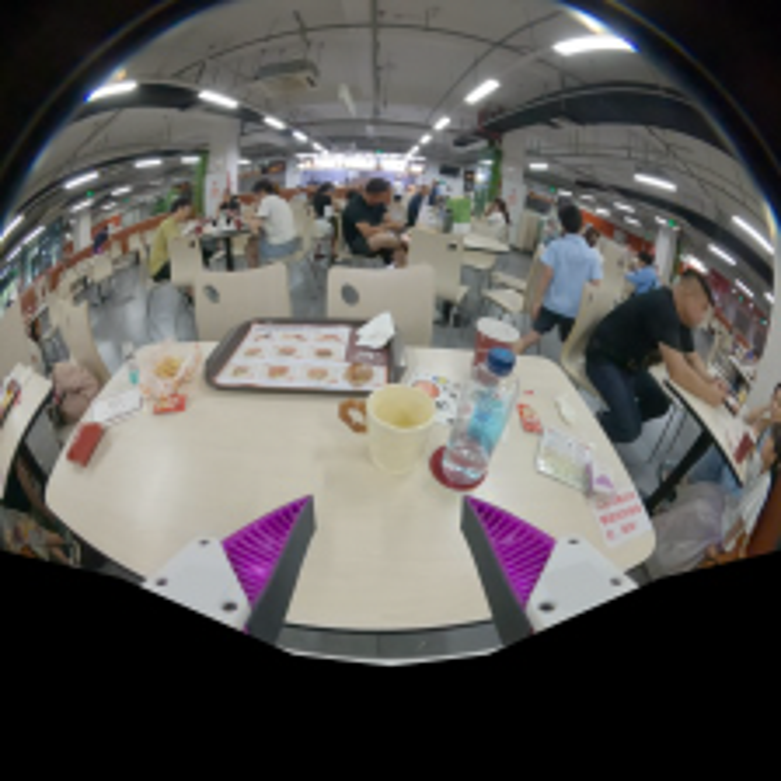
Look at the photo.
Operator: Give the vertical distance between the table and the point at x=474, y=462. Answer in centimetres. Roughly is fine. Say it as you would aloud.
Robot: seven centimetres
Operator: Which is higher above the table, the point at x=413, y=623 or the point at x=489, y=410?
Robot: the point at x=489, y=410
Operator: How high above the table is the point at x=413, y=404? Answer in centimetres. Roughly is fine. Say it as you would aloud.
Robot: eight centimetres
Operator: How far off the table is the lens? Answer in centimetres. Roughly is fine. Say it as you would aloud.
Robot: thirty-seven centimetres
